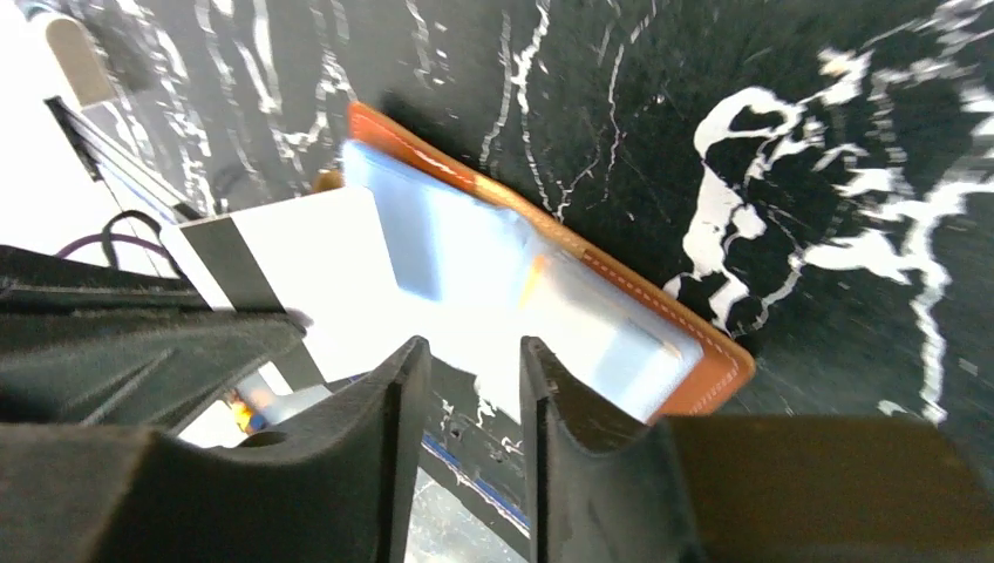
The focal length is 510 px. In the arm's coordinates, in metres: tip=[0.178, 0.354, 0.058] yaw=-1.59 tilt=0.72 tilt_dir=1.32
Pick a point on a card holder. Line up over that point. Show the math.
Card holder: at (722, 370)
Spot straight below the gripper: (541, 286)
Error right in the image ≈ 0.060 m
Error up in the image ≈ -0.001 m
Image right, in the arm's axes = (cos(yaw), sin(yaw)) = (cos(-1.59), sin(-1.59)) = (-0.019, -1.000)
Image up, in the arm's axes = (-sin(yaw), cos(yaw)) = (1.000, -0.019)
Move = error right × image right + error up × image up = 0.060 × (-0.019, -1.000) + (-0.001) × (1.000, -0.019) = (-0.002, -0.060) m
Target = tip + move = (0.178, 0.354) + (-0.002, -0.060) = (0.176, 0.294) m
Distance to move = √((-0.002)² + (-0.060)²) = 0.060 m
Lined up before the move (within 0.02 m)? 0.060 ≥ 0.02, so no
